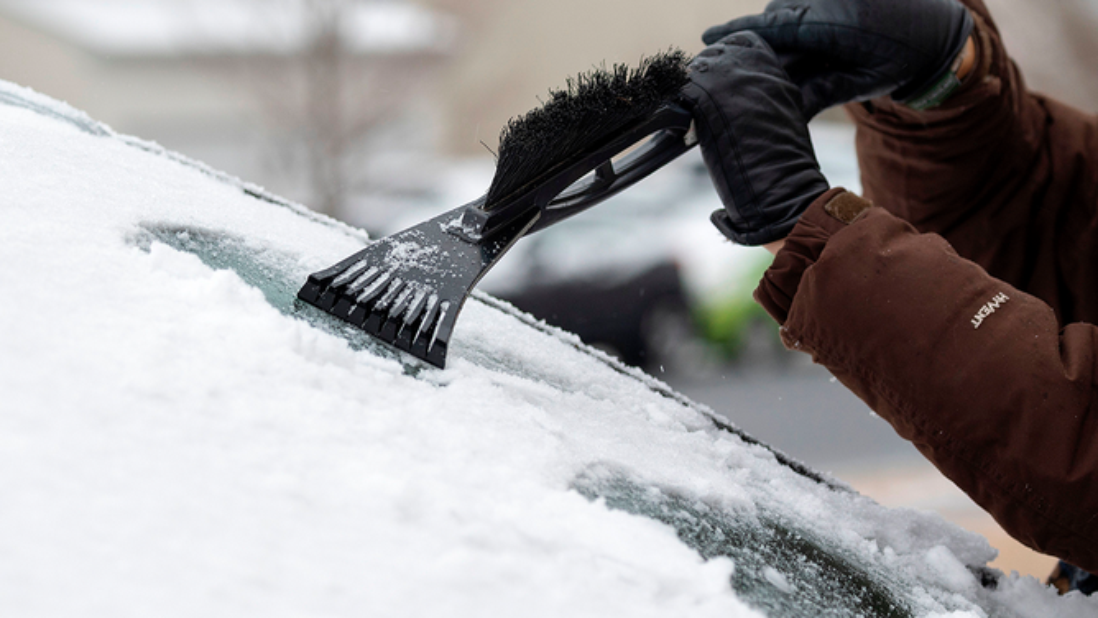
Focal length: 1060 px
(1) Guess how far the black bristles at (582, 119) is from the lens.
1. 0.710m
2. 1.090m
Solution: 1
(2) Could you estimate how much farther the black glove at (751, 138) is from the camera than the point at (12, 352)?
1. 0.082m
2. 0.308m
3. 0.159m
Solution: 2
(3) which of the point at (949, 378) and the point at (1010, 206) does the camera see from farther away
1. the point at (949, 378)
2. the point at (1010, 206)
Solution: 2
(4) From the camera, how far is the snow brush at (515, 201)?
1. 1.401m
2. 0.704m
Solution: 2
(5) So how far away from us is the jacket cuff at (806, 249) in this picture?
1. 0.706m
2. 1.500m
3. 0.333m
Solution: 1
(6) How far is the point at (173, 516) from where the picture was taken?
1. 0.049m
2. 0.101m
3. 0.432m
4. 0.209m
Solution: 3
(7) How far do you reckon the snow brush at (515, 201) is from the jacket cuff at (806, 249)?
1. 0.750m
2. 1.465m
3. 0.196m
4. 0.384m
Solution: 3
